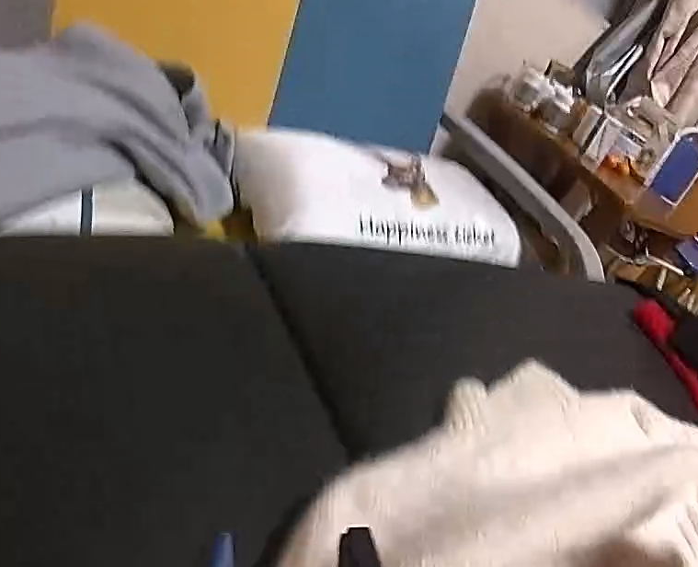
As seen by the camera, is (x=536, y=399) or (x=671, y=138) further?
(x=671, y=138)

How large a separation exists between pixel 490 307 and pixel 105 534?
389 mm

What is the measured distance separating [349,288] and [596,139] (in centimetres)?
116.3

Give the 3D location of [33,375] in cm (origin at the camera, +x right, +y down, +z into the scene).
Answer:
(-16.2, 4.2, 25.7)

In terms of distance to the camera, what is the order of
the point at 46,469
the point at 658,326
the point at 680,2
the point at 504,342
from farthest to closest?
the point at 680,2, the point at 658,326, the point at 504,342, the point at 46,469

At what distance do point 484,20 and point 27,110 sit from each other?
115.5 centimetres

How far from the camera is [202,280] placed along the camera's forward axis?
373mm

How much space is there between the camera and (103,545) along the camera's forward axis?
20.4 centimetres

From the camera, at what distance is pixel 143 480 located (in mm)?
238

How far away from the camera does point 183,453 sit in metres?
0.260

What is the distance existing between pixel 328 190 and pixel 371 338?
0.391 m

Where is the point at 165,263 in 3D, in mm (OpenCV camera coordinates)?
(-123, -16, 370)

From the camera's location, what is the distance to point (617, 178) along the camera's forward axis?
134.6 centimetres

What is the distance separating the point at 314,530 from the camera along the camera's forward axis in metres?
0.242

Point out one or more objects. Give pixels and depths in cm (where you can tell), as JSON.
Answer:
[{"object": "cluttered desk", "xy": [645, 154], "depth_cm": 143.6}, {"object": "cream ribbed knit sweater", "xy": [534, 559]}, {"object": "white pillow", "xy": [388, 209], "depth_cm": 77.1}]

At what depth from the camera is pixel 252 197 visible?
74.5cm

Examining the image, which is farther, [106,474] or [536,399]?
[536,399]

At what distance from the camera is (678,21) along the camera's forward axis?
135.2 centimetres
